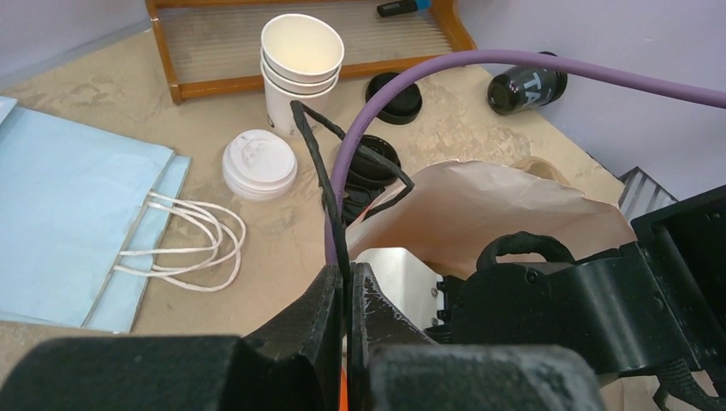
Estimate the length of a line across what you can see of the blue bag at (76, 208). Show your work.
Actual size ≈ 21.3 cm
Edge pixels: (45, 324), (99, 129)
Size in the image = √((99 − 45)² + (324 − 129)²) = 202 px
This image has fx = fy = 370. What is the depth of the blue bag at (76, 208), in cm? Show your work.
Distance from the camera = focal length × actual size ÷ size in the image = 370 × 21.3 ÷ 202 = 39.0 cm
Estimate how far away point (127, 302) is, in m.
0.363
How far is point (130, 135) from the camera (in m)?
0.444
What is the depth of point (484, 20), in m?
0.672
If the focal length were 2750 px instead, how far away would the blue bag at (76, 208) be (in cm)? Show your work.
Distance from the camera = focal length × actual size ÷ size in the image = 2750 × 21.3 ÷ 202 = 290.0 cm
